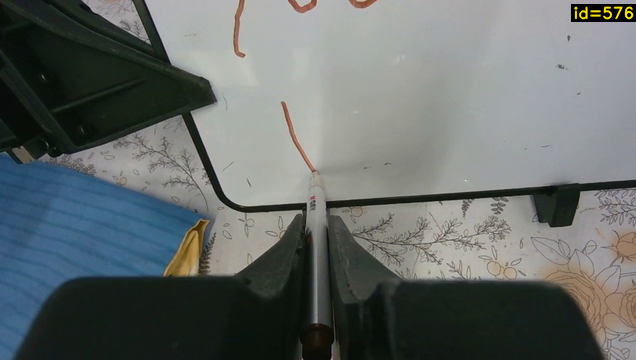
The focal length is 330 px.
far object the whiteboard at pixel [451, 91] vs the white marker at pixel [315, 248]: The whiteboard.
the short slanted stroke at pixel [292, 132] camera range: 19.6 centimetres.
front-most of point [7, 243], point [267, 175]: Point [267, 175].
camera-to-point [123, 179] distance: 29.4 centimetres.
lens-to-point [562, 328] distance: 3.1 centimetres.
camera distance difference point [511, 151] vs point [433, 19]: 3.9 centimetres.
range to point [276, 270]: 8.5 centimetres.
